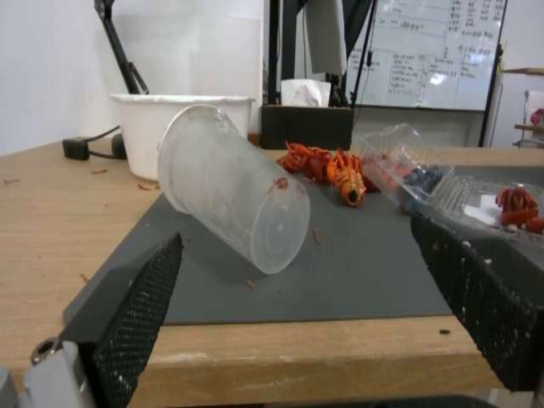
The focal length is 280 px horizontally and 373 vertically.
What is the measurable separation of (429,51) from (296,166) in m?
2.603

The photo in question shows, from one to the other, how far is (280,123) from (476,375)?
0.554 m

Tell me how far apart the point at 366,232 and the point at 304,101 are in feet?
1.541

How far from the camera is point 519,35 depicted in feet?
8.343

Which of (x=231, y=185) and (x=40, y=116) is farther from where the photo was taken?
(x=40, y=116)

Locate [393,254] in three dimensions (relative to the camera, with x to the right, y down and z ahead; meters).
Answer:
(0.116, 0.034, 0.261)

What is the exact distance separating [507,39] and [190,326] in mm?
3484

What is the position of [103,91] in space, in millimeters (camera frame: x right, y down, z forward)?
(-435, -224, 705)

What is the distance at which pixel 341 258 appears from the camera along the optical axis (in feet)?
0.827

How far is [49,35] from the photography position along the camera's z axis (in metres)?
0.664

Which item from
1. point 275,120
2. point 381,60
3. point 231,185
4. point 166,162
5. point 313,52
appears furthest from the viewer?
point 381,60

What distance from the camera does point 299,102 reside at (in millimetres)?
709

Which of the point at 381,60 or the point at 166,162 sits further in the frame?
the point at 381,60

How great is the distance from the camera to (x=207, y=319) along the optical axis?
7.19 inches

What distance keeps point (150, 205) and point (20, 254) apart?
0.409ft

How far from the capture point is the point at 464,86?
2.551 metres

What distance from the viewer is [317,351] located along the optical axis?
16.5 cm

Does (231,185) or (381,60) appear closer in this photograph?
(231,185)

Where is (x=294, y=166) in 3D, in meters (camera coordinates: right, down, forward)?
(0.040, -0.052, 0.480)

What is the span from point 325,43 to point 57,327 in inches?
56.77

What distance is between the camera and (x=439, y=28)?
2.415 m

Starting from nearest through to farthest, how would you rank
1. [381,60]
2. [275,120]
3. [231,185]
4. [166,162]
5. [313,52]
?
[231,185] → [166,162] → [275,120] → [313,52] → [381,60]

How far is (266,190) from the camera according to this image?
19.5 centimetres
